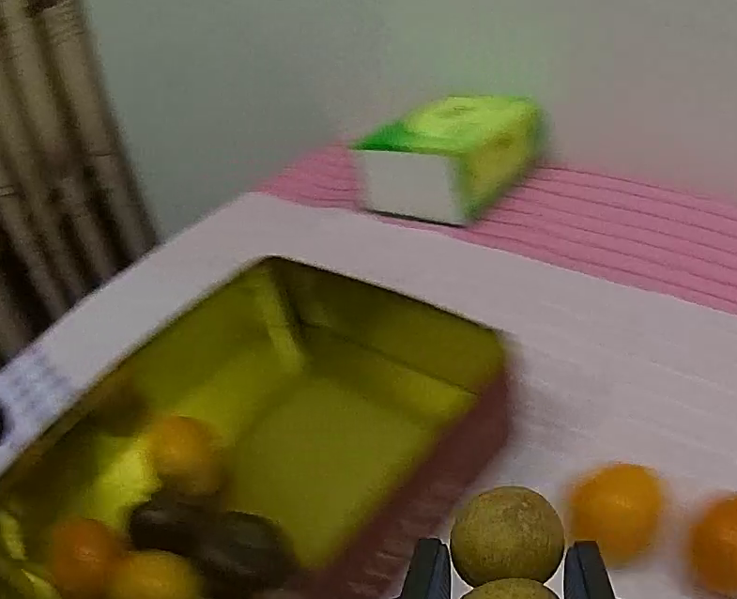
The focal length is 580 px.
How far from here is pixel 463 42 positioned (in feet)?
1.58

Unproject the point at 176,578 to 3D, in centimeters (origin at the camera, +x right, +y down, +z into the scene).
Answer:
(-7.8, 9.9, 19.3)

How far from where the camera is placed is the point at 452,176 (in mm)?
399

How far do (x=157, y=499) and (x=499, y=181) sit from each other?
34.1 cm

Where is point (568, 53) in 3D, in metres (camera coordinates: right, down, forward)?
(0.147, -0.204, 0.420)

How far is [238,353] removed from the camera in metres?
0.34

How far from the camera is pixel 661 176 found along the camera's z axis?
0.42 metres

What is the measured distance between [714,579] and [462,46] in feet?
1.52

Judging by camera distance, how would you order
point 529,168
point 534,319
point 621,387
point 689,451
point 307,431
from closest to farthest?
point 689,451
point 621,387
point 307,431
point 534,319
point 529,168

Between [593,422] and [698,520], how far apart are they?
8.4cm

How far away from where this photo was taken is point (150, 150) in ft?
3.36

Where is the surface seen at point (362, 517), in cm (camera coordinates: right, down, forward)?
(-0.3, 7.1, 18.1)

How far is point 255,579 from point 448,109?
0.38 meters

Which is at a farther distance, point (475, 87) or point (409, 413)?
point (475, 87)

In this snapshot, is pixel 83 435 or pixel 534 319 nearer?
pixel 83 435

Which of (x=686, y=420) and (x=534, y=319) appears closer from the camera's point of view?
(x=686, y=420)

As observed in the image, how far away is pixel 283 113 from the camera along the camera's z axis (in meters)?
0.70

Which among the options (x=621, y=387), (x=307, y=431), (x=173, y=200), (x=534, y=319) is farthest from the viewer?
(x=173, y=200)

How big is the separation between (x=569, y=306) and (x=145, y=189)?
1.03 metres

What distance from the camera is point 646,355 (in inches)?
10.77

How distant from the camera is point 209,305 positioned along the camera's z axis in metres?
0.32

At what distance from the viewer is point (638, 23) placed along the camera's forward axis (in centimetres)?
36.5

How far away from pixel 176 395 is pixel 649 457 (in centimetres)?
25.1
